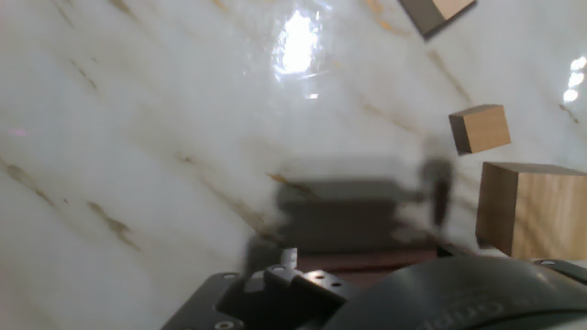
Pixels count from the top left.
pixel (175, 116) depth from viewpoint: 13.0 in
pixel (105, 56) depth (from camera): 12.7 in
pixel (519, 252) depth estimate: 11.5 in
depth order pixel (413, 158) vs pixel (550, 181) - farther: Pixel (413, 158)
